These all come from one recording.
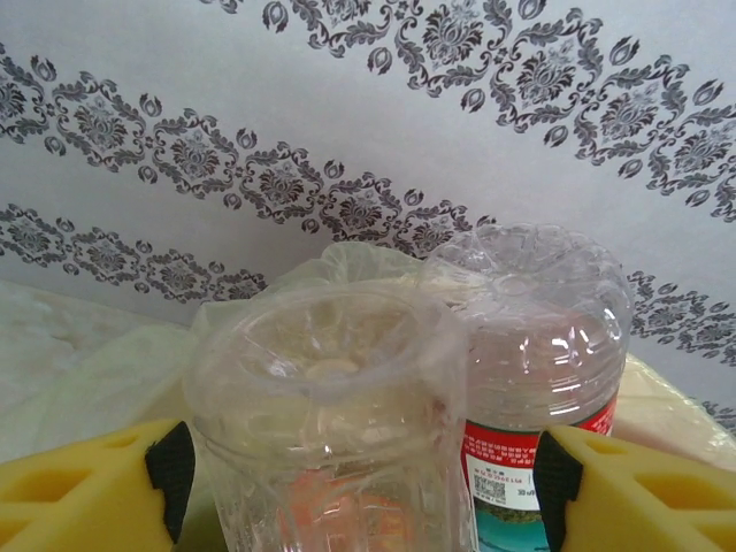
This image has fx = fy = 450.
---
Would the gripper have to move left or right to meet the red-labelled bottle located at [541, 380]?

right

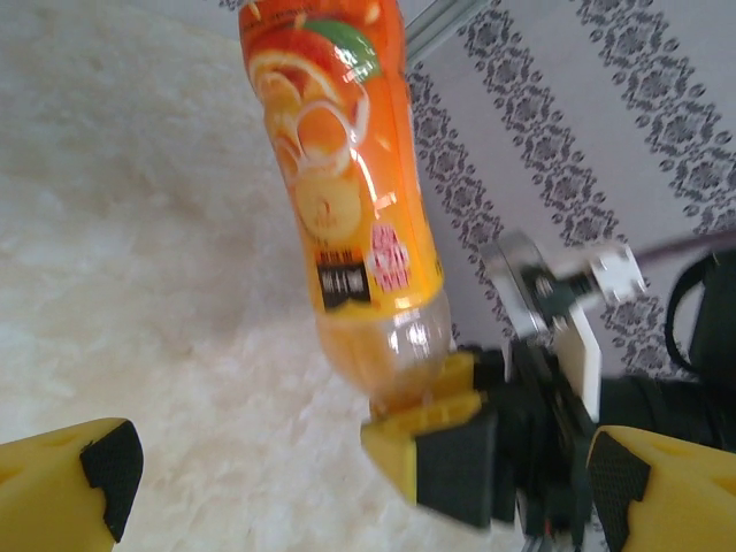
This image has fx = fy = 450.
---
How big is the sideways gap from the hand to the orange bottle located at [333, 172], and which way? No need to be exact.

left by 11 millimetres

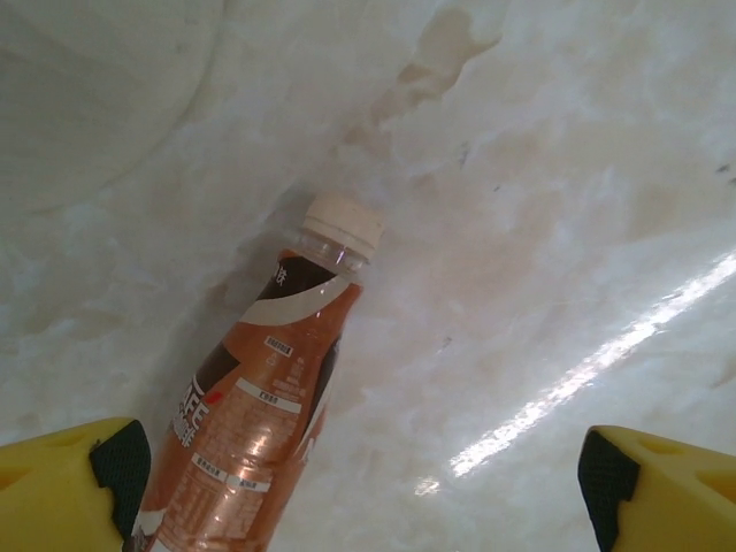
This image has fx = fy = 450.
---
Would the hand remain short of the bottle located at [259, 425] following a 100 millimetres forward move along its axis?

no

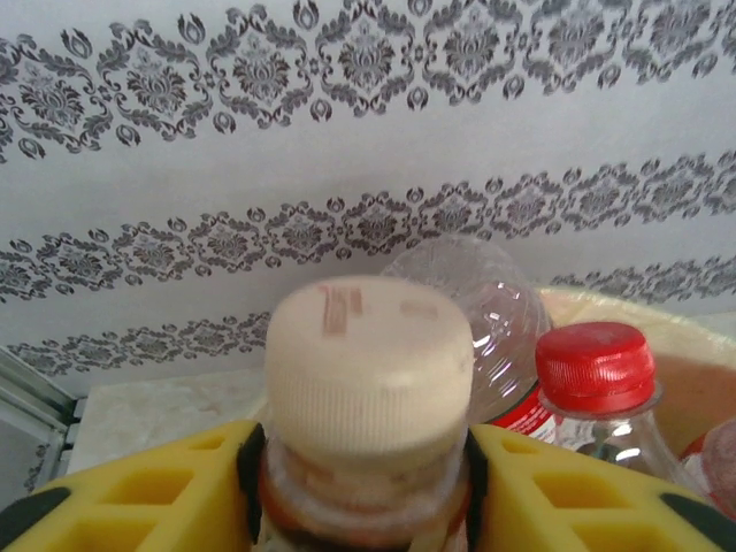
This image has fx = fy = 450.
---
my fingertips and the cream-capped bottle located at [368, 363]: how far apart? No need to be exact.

35 millimetres

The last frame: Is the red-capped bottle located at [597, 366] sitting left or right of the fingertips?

right

